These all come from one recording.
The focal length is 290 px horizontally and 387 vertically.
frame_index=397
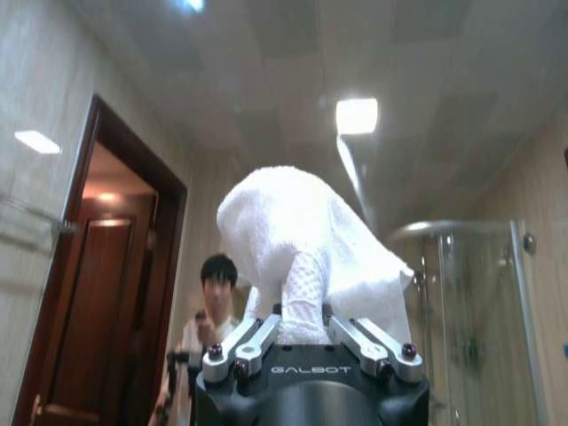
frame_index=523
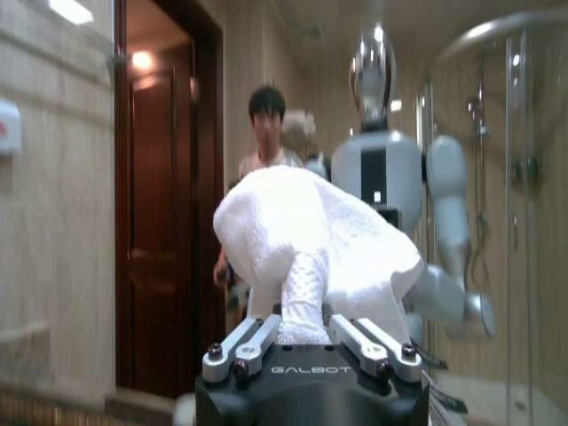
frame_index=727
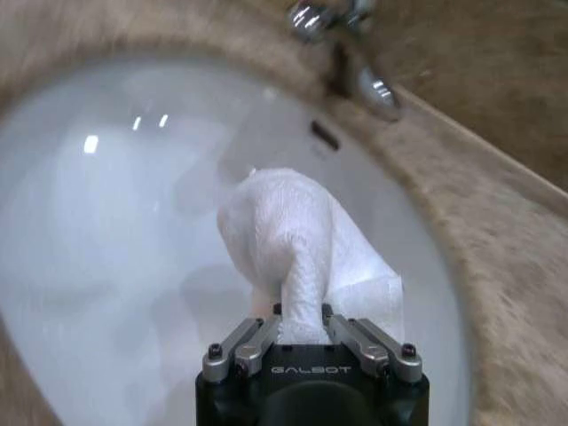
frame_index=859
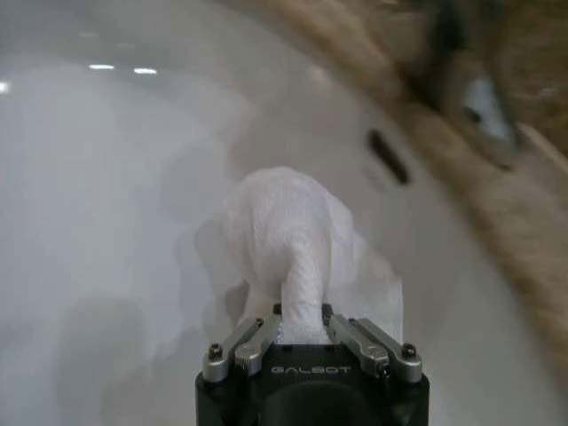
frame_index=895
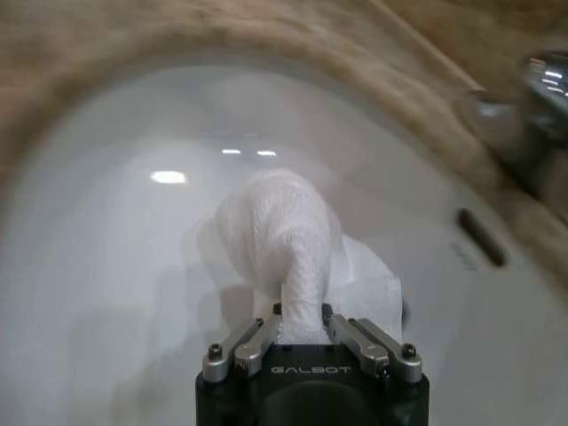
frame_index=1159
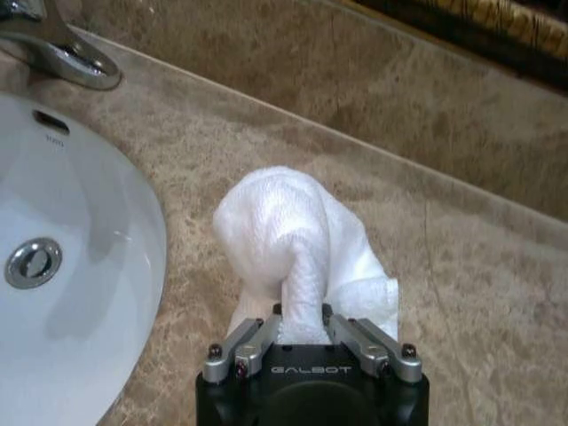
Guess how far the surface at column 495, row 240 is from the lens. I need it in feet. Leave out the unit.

1.3

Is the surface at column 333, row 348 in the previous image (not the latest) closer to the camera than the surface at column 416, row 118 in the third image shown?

Yep.

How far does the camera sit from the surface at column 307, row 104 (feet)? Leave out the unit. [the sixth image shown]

1.3

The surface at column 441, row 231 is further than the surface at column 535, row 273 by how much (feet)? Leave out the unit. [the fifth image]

0.2

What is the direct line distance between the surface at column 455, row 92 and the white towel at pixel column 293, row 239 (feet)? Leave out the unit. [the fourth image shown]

0.5

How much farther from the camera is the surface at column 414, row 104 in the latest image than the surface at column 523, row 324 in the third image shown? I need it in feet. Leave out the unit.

0.5

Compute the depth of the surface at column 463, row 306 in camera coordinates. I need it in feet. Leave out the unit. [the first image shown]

7.0

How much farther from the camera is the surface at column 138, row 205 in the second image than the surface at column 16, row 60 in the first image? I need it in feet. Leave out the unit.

3.3

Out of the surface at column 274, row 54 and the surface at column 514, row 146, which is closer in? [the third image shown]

surface at column 514, row 146

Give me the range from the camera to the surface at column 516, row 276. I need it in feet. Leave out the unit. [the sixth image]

1.2

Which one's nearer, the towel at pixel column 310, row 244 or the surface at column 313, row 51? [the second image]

towel at pixel column 310, row 244

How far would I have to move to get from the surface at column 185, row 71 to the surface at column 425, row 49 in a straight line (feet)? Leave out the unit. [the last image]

1.0

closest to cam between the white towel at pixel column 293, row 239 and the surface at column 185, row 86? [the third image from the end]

white towel at pixel column 293, row 239

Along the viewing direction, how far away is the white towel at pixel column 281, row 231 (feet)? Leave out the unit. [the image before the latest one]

0.6

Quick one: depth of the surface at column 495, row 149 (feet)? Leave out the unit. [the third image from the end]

0.7

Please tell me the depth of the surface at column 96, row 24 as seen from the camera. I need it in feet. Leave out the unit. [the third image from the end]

0.9

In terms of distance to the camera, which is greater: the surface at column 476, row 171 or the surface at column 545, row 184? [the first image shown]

surface at column 476, row 171

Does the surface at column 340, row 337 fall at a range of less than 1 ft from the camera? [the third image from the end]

Yep.

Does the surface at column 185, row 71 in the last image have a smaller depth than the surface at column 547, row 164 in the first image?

Yep.

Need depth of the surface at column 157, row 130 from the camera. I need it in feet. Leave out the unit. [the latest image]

1.2

